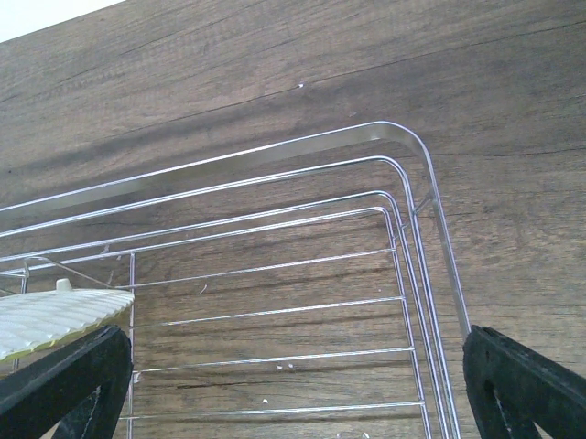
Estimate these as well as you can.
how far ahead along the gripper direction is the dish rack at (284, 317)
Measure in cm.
13.3cm in the pointing direction.
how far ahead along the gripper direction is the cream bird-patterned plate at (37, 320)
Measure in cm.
6.4cm in the pointing direction.
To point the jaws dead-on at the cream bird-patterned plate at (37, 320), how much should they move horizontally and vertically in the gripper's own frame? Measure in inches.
Go 5.1in left and 1.9in down.
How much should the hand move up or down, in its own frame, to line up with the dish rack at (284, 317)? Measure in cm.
You'd move 10.3cm down.
